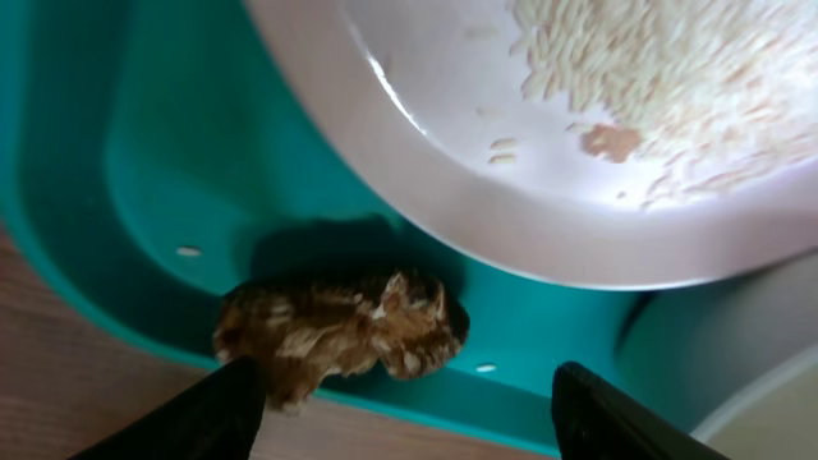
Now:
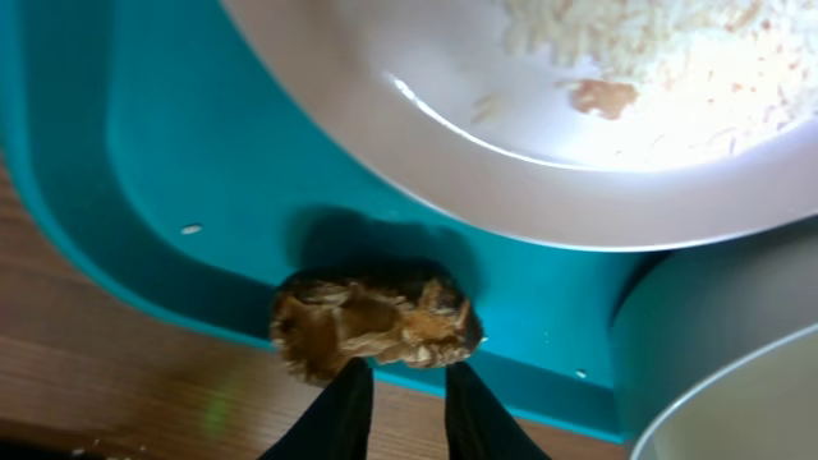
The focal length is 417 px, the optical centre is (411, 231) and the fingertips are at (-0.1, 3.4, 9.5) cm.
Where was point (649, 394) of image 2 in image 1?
[674, 415]
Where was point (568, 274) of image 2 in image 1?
[568, 310]
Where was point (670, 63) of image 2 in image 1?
[672, 112]
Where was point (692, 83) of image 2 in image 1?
[690, 131]
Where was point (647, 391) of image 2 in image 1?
[670, 414]
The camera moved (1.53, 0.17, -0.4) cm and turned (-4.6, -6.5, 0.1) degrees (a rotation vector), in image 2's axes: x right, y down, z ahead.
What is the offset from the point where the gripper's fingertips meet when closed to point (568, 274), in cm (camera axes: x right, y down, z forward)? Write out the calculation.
Match in image 1: (568, 310)
Lens distortion: small
Without the rotation = (568, 310) rotated by (4.6, 6.5, -0.1) degrees = (622, 279)
Parallax in x = 622 - 568 = 54 px
Pixels from centre = 622 - 411 = 211 px
Depth = (focal length * move right - pixels from centre * move ahead) / parallax = (417 * 1.53 - 211 * (-0.4)) / 54 = (638.01 - (-84.4)) / 54 = 722.41 / 54 = 13.4 cm
Right of the camera = (x - centre x) * depth / focal length = (568 - 411) * 13.4 / 417 = 5.0 cm
Down from the camera = (y - centre y) * depth / focal length = (274 - 231) * 13.4 / 417 = 1.4 cm
From the fingertips = (right, down, depth) - fingertips = (5.0, 1.4, 13.4) - (-0.1, 3.4, 9.5) = (5.1, -2.0, 3.9) cm
Would the fingertips close on that exact spot? no
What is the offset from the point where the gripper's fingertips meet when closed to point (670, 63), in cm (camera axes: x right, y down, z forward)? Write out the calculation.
Match in image 1: (672, 112)
Lens distortion: small
Without the rotation = (672, 112) rotated by (4.6, 6.5, -0.1) degrees = (752, 62)
Parallax in x = 752 - 670 = 82 px
Pixels from centre = 752 - 411 = 341 px
Depth = (focal length * move right - pixels from centre * move ahead) / parallax = (417 * 1.53 - 341 * (-0.4)) / 82 = (638.01 - (-136.4)) / 82 = 774.41 / 82 = 9.4 cm
Right of the camera ~ 6.0 cm
Down from the camera ~ -3.9 cm
From the fingertips = (right, down, depth) - fingertips = (6.0, -3.9, 9.4) - (-0.1, 3.4, 9.5) = (6.1, -7.3, -0.1) cm
Would the fingertips close on that exact spot? no
